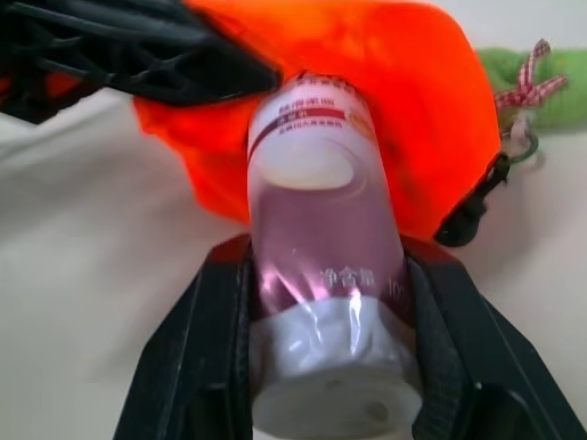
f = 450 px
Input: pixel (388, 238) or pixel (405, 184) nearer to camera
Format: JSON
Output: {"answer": "pixel (388, 238)"}
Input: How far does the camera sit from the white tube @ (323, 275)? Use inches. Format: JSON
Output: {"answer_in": 2.8}
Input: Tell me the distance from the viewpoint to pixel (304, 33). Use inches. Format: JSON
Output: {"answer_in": 4.4}
